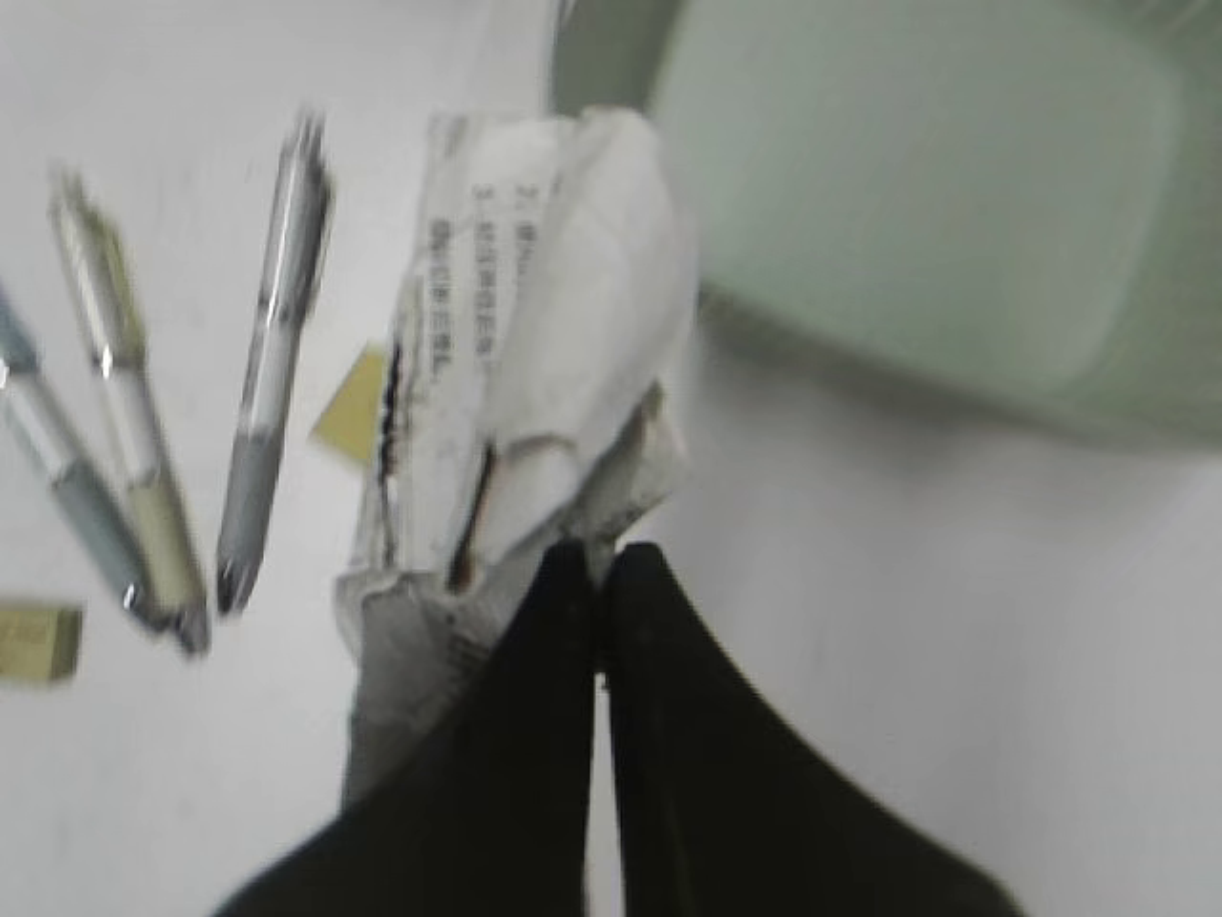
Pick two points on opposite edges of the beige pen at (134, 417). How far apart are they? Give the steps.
True size ≈ 15.2 cm
Opposite edges: (71, 175), (196, 652)
Size in pixels = √((196 − 71)² + (652 − 175)²) = 493 px
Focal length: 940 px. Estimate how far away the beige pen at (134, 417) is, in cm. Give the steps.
Depth = focal length × true size ÷ size in pixels = 940 × 15.2 ÷ 493 = 29.0 cm
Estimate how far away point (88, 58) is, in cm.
29.0
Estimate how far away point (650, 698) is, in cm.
8.4
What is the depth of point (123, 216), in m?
0.292
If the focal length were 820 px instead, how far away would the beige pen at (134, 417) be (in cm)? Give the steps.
Depth = focal length × true size ÷ size in pixels = 820 × 15.2 ÷ 493 = 25.3 cm
